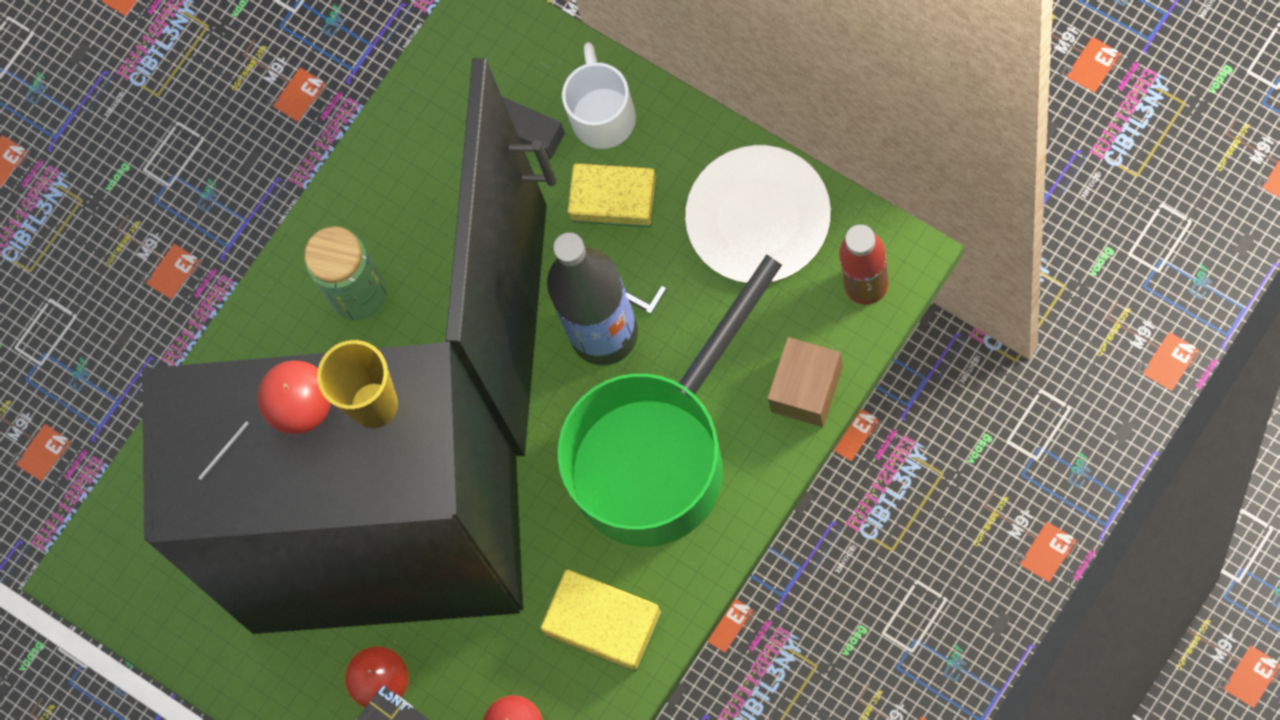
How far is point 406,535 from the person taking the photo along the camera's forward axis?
3.04 m

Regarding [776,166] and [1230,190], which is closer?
[776,166]

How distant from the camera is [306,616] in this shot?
3.36m

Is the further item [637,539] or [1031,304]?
[1031,304]

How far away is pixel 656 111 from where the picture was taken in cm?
355.4

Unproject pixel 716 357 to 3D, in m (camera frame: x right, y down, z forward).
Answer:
(0.081, -0.003, 3.363)

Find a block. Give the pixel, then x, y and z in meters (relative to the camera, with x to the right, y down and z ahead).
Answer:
(805, 382), at (0.177, 0.024, 3.388)

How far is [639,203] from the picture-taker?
137.41 inches

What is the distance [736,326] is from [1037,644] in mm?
997

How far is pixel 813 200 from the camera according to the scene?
11.456 ft

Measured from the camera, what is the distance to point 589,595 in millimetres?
3367

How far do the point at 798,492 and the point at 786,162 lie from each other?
373 mm

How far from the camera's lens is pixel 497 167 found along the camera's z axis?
3.20 m

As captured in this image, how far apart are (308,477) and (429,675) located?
0.46 meters

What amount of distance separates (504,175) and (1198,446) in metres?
0.81

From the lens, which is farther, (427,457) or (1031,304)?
(1031,304)

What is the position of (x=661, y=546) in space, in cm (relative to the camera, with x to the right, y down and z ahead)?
(2.3, 20.1, 341.3)

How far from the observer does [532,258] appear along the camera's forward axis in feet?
11.31
